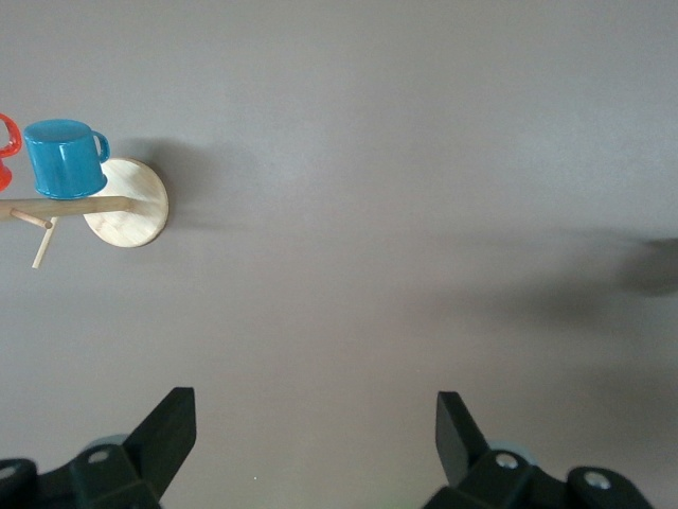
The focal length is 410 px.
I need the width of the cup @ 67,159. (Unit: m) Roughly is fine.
My estimate is 0.09 metres.
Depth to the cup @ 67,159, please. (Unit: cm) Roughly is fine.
It's roughly 45 centimetres from the lens.
